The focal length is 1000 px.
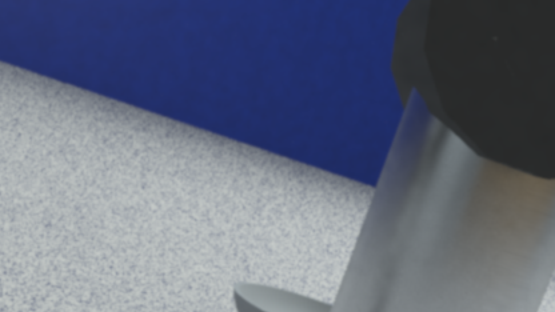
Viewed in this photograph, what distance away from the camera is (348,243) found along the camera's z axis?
144.7 centimetres

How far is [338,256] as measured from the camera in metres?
1.222

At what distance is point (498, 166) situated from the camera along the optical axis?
38.5 centimetres

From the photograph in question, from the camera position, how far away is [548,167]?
0.368m

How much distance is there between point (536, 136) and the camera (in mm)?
368

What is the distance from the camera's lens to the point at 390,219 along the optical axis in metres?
0.404

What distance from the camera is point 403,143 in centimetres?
41.2

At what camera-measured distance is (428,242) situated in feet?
1.281

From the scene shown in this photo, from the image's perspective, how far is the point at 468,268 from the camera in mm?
387
